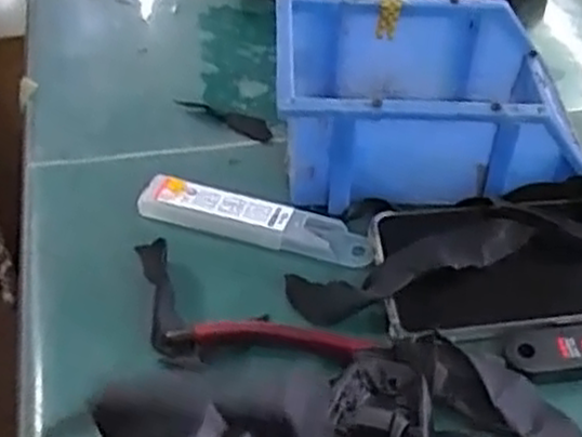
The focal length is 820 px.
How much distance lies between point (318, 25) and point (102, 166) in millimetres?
153

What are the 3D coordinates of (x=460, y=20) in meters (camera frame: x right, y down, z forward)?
(0.105, -0.123, 0.500)

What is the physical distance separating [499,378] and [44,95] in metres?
0.339

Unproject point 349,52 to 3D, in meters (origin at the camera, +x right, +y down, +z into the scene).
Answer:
(0.038, -0.105, 0.522)

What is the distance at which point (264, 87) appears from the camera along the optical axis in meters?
0.562

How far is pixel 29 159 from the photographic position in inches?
19.55

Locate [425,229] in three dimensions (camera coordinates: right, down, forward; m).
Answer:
(0.072, 0.006, 0.436)

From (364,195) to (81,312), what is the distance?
164mm

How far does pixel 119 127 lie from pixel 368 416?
27.0 cm

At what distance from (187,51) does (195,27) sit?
0.035 metres

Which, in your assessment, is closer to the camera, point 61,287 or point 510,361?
point 510,361

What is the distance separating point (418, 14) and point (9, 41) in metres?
0.554

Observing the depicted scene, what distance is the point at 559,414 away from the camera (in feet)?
1.212

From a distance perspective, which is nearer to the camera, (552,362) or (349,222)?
(552,362)

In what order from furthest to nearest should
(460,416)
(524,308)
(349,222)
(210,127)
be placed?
(210,127) > (349,222) > (524,308) > (460,416)

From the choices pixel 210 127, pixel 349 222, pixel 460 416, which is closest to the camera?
pixel 460 416

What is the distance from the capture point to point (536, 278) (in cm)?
41.6

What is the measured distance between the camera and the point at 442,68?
0.523 metres

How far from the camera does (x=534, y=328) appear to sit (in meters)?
0.400

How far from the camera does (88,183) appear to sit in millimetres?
485

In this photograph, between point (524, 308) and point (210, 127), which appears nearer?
point (524, 308)

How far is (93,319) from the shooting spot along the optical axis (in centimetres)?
41.5

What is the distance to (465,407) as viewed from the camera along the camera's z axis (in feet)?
1.203
